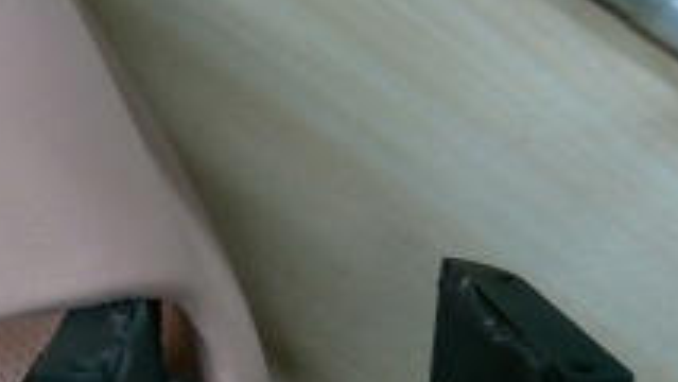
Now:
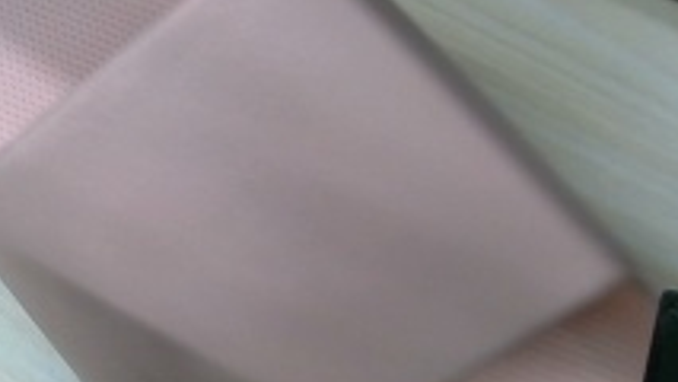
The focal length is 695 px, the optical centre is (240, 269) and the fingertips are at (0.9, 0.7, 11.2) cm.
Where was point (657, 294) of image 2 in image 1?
[436, 258]
